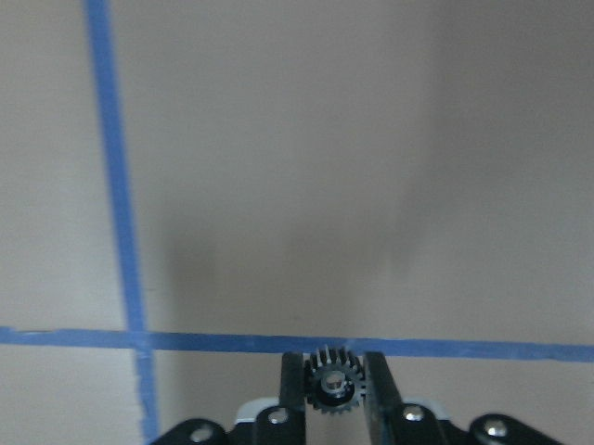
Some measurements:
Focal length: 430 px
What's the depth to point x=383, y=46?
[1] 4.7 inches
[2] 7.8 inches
2
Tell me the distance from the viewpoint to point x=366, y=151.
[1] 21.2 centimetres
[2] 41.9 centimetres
1
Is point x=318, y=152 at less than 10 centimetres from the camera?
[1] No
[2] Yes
1
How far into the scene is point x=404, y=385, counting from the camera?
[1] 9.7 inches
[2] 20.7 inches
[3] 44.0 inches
1
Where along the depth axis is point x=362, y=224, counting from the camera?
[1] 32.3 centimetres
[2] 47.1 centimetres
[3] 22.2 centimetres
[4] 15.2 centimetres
3
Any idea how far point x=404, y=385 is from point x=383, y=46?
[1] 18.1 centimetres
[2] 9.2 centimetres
1
